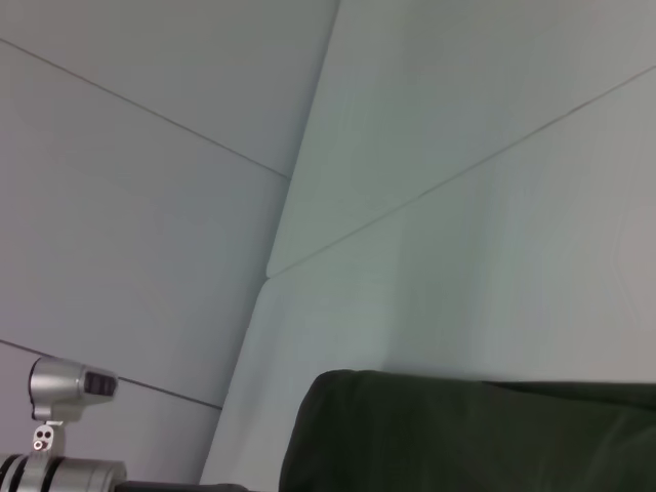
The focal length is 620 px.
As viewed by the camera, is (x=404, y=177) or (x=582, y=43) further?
(x=404, y=177)

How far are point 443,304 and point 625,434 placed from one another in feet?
0.656

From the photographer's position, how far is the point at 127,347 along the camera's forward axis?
864 mm

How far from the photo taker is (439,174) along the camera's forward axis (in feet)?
1.889

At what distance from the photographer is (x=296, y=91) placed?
1.079 m

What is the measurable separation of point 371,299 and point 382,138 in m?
0.221

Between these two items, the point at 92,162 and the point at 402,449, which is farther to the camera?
the point at 92,162

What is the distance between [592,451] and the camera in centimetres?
31.2

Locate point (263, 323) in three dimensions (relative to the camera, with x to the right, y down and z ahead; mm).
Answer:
(-98, 105, 865)

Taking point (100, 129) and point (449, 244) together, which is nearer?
point (449, 244)

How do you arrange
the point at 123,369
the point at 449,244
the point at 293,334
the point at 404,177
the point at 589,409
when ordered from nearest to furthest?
the point at 589,409 < the point at 449,244 < the point at 404,177 < the point at 293,334 < the point at 123,369

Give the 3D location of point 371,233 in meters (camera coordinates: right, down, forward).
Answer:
(0.040, -0.016, 0.659)

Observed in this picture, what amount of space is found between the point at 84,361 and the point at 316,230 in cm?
35.5

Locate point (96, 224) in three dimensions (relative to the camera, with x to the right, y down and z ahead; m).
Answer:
(-0.334, -0.033, 0.880)

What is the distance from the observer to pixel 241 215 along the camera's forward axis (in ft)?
3.230

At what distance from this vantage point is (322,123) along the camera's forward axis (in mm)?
977

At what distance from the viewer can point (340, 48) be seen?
1.038 m

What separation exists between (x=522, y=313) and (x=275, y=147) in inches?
27.75

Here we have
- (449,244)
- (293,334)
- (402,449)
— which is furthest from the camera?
(293,334)

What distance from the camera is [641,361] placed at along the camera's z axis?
31.4cm

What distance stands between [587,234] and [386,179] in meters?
0.319

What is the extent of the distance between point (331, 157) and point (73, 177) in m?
0.364

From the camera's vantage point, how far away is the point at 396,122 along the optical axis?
0.713 metres
